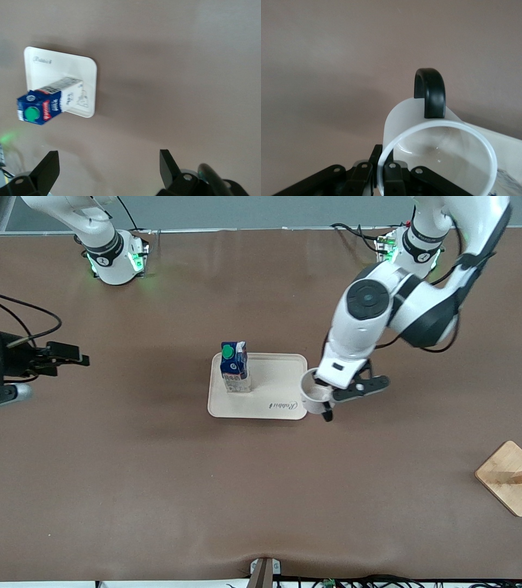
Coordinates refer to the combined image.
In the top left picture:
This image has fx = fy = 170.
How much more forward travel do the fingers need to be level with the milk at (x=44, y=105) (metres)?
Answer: 0.287 m
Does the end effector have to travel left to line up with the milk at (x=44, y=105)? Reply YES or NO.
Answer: YES
